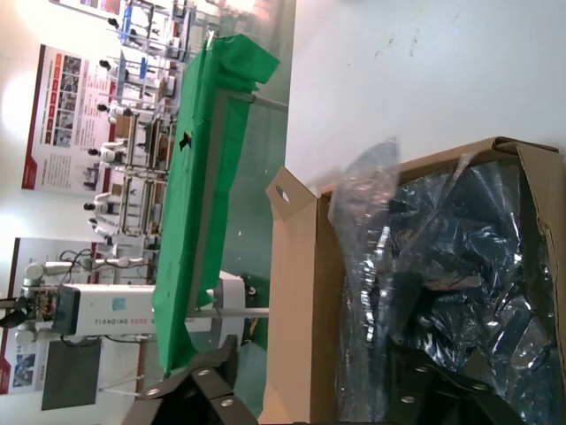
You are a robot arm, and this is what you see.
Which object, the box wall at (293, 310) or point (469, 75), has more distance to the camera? box wall at (293, 310)
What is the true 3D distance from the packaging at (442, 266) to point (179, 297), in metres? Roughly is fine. 1.12
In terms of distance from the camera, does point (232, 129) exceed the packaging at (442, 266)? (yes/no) Yes.
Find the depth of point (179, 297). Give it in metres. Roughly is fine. 1.20
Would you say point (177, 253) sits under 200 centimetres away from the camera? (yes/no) Yes.
